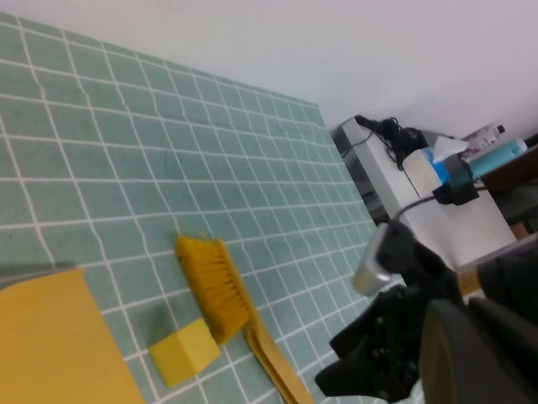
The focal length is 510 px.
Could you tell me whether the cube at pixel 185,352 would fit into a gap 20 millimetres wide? No.
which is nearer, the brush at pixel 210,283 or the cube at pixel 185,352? The cube.
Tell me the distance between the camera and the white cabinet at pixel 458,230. About 1338 millimetres.
